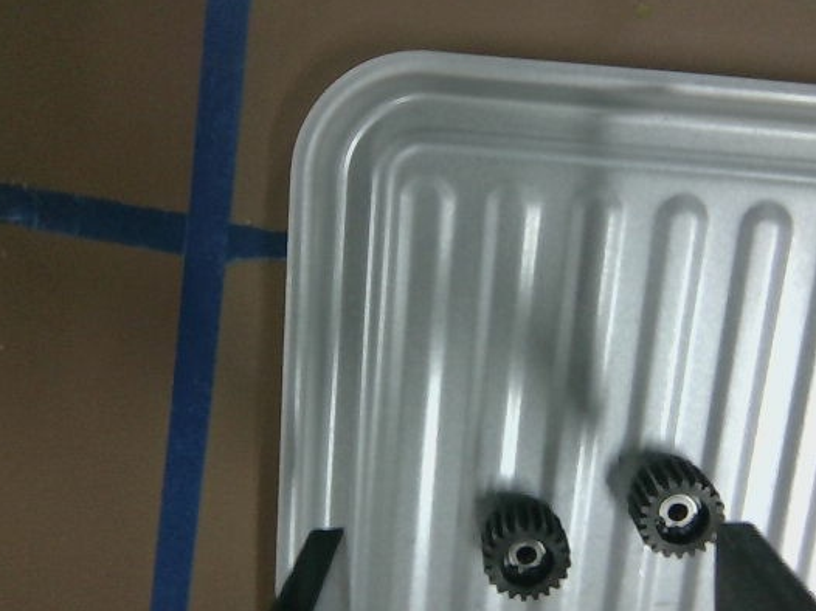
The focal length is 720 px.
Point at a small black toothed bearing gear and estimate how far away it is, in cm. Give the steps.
Position in the image: (525, 543)
Opposite edges: (520, 496), (530, 598)
Span in pixels = sqrt((530 - 520)**2 + (598 - 496)**2) = 102 px
Real span ~ 2.4 cm
Depth = focal length * real span / span in pixels = 720 * 2.4 / 102 = 16.9 cm
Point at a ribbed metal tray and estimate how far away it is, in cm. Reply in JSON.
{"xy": [562, 267], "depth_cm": 17.3}
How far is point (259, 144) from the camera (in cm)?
16.8
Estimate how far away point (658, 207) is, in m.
0.170
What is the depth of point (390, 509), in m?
0.185
